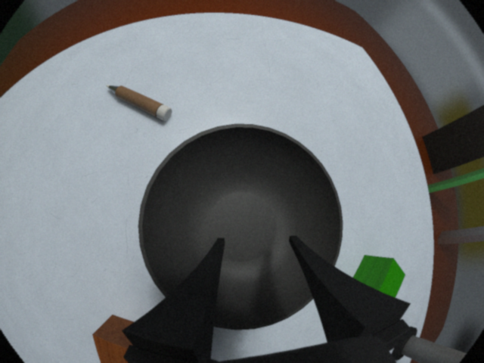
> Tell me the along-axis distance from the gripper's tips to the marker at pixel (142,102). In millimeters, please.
The marker at pixel (142,102) is 48 millimeters ahead.
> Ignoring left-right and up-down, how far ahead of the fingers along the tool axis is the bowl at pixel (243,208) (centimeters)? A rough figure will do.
4 centimeters or so.
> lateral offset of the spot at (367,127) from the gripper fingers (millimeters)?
It's 191 millimeters right.
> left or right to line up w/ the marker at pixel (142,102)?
Confirmed: left.
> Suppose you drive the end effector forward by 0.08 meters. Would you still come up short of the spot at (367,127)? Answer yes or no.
Yes
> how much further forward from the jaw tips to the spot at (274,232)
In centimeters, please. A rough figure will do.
4 centimeters in the pointing direction.
